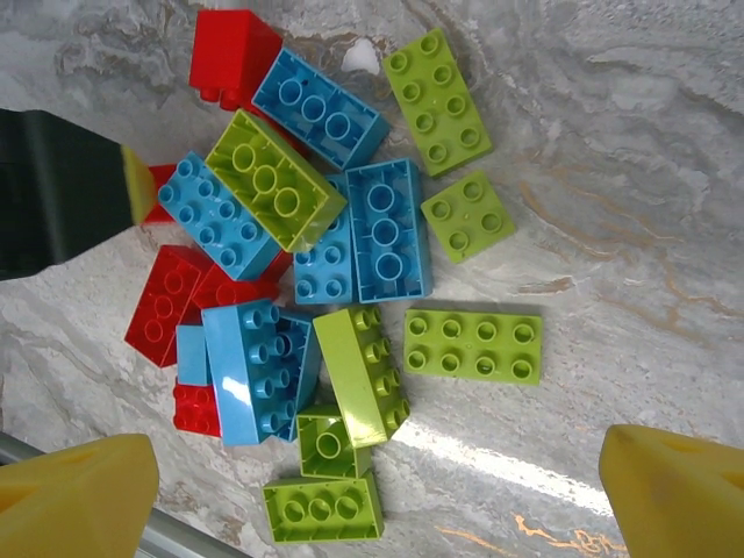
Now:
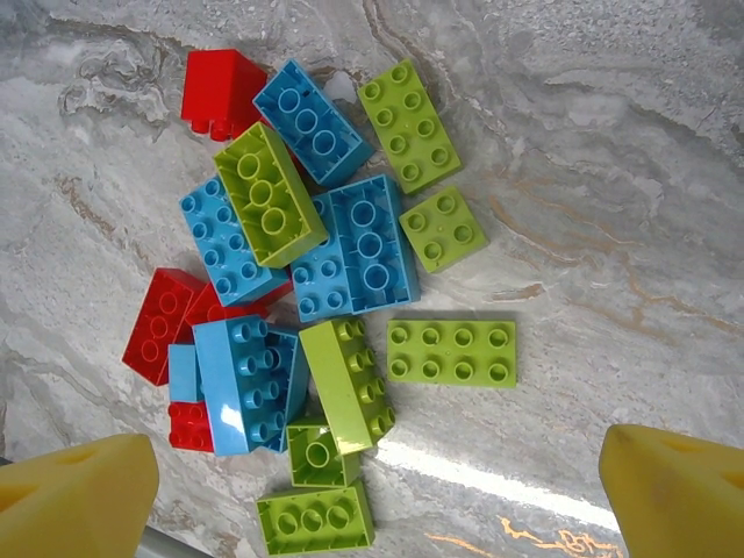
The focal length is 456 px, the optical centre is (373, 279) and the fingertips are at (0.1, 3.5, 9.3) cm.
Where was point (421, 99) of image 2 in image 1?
[452, 73]
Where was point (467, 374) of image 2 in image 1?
[489, 370]
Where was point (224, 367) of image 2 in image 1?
[235, 355]
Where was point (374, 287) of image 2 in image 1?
[386, 277]
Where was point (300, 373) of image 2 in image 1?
[312, 360]
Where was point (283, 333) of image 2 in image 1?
[294, 318]
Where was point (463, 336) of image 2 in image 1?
[486, 330]
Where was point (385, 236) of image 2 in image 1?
[402, 224]
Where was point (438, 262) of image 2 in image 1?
[464, 252]
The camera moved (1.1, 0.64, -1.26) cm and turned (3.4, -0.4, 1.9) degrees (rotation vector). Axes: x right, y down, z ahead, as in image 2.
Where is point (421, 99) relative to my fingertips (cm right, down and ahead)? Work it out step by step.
In image 1: (452, 73)
Lens distortion: small
Without the rotation = (452, 73) rotated by (-3.4, 0.4, -1.9) degrees = (447, 102)
Parallax in x = 447 − 421 = 26 px
Pixels from centre = 447 − 373 = 74 px
Depth = (focal length × move right − pixels from centre × move ahead) ÷ parallax = (456 × 1.1 − 74 × (-1.26)) ÷ 26 = (501.6 − (-93.24)) ÷ 26 = 594.84 ÷ 26 = 22.9 cm
Right of the camera = (x − centre x) × depth ÷ focal length = (421 − 373) × 22.9 ÷ 456 = 2.4 cm
Down from the camera = (y − centre y) × depth ÷ focal length = (99 − 279) × 22.9 ÷ 456 = -9.0 cm
From the fingertips = (right, down, depth) − fingertips = (2.4, -9.0, 22.9) − (0.1, 3.5, 9.3) = (2.3, -12.5, 13.6) cm
If I closed now, would that point be between the fingertips? no
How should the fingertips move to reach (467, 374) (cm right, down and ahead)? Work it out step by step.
In image 1: (489, 370)
Lens distortion: small
Without the rotation = (489, 370) rotated by (-3.4, 0.4, -1.9) degrees = (497, 395)
Parallax in x = 497 − 467 = 30 px
Pixels from centre = 497 − 373 = 124 px
Depth = (focal length × move right − pixels from centre × move ahead) ÷ parallax = (456 × 1.1 − 124 × (-1.26)) ÷ 30 = (501.6 − (-156.24)) ÷ 30 = 657.84 ÷ 30 = 21.9 cm
Right of the camera = (x − centre x) × depth ÷ focal length = (467 − 373) × 21.9 ÷ 456 = 4.5 cm
Down from the camera = (y − centre y) × depth ÷ focal length = (374 − 279) × 21.9 ÷ 456 = 4.6 cm
From the fingertips = (right, down, depth) − fingertips = (4.5, 4.6, 21.9) − (0.1, 3.5, 9.3) = (4.4, 1.1, 12.6) cm
If I closed now, would that point be between the fingertips? no
